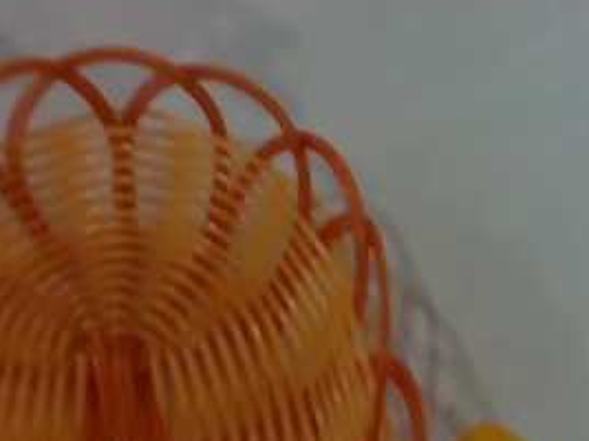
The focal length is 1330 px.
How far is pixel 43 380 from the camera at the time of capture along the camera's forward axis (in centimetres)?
29.4

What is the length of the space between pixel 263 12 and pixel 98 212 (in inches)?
3.99

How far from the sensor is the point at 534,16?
370 millimetres

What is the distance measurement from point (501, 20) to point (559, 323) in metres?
0.099

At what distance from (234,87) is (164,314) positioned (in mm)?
87

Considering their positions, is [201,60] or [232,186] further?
[201,60]

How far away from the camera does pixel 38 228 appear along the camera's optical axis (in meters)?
0.309

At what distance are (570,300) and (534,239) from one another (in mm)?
20

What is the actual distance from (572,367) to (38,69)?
0.541ft

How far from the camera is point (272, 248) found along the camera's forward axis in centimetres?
29.7

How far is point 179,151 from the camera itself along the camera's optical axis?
0.307m

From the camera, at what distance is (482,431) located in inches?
11.01

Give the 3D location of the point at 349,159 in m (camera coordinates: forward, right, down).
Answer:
(0.350, 0.014, -0.016)

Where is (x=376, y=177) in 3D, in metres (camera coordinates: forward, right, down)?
(0.345, 0.021, -0.011)

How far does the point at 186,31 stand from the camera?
38.4 centimetres

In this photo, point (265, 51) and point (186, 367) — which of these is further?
point (265, 51)

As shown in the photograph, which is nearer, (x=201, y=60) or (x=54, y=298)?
(x=54, y=298)

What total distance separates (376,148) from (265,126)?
3.1 centimetres

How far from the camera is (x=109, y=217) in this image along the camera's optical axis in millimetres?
310

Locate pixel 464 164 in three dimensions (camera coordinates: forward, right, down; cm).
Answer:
(34.3, 4.4, -1.5)

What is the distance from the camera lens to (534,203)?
33.3 cm
